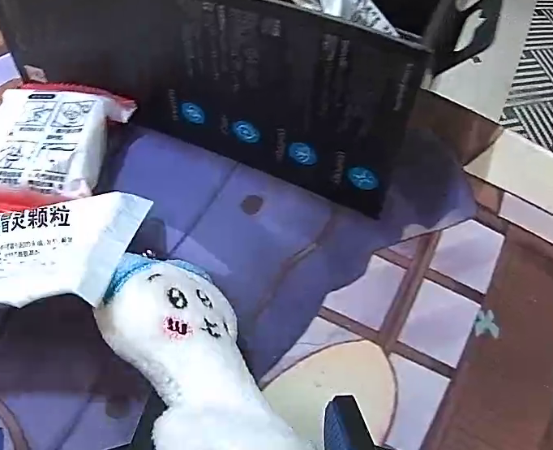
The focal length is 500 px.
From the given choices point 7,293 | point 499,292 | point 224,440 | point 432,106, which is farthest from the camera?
point 432,106

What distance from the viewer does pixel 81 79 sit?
0.616 ft

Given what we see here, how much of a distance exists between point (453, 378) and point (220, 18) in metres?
0.13

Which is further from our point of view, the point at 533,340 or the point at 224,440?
the point at 533,340

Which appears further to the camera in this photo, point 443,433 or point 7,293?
point 443,433

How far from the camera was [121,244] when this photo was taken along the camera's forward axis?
0.13 m

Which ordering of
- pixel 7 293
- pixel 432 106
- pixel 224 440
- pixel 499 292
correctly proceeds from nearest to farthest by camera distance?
pixel 224 440
pixel 7 293
pixel 499 292
pixel 432 106

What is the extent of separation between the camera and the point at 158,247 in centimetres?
16.6

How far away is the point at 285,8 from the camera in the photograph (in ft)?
0.40

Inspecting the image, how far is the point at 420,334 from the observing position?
151mm

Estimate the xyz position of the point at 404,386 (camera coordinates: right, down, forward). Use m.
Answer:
(0.039, 0.048, 0.142)

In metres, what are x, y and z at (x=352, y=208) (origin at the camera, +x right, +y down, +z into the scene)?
(0.027, -0.006, 0.175)

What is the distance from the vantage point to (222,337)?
0.11 meters

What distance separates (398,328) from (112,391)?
91mm

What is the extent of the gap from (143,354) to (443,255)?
10.9 centimetres

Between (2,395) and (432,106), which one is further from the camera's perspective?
(432,106)

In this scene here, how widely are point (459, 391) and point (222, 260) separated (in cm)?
8.7

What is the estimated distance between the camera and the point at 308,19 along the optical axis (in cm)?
12.2

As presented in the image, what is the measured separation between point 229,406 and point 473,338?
0.09 metres

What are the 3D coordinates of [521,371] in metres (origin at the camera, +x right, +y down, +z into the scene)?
(0.081, 0.045, 0.144)

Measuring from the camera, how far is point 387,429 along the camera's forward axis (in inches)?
5.30

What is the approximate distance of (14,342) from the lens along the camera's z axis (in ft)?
0.48
